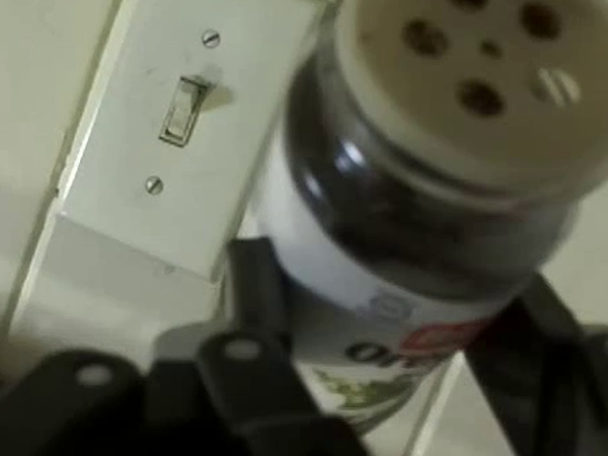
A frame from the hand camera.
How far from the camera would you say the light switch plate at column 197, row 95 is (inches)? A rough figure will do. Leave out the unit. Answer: 14
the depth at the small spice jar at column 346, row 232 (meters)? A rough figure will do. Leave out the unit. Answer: 0.13
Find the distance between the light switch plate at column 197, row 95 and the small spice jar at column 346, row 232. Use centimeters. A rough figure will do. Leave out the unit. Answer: 23
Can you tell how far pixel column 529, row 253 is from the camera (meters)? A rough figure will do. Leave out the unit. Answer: 0.13
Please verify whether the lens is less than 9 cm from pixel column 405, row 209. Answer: No
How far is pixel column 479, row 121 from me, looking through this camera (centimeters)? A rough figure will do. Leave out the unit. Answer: 12
